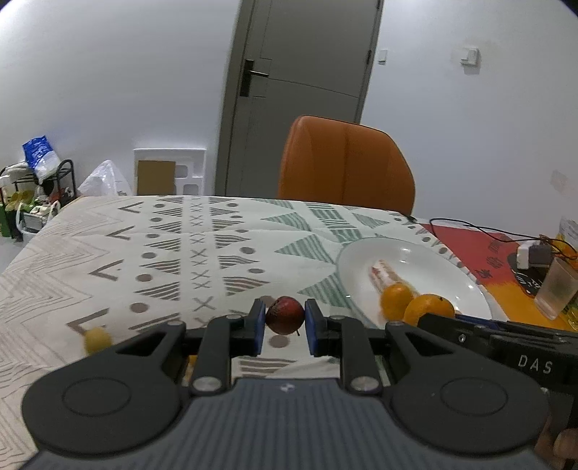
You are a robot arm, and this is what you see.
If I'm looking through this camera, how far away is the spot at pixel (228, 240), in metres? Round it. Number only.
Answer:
0.34
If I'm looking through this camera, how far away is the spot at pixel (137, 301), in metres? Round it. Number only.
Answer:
0.22
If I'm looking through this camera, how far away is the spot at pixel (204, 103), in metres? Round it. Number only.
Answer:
1.35
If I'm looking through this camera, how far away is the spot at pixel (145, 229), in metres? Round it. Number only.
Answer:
0.34
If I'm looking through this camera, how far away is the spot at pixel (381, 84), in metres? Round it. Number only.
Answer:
1.35
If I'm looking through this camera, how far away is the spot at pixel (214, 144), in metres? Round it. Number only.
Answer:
1.49
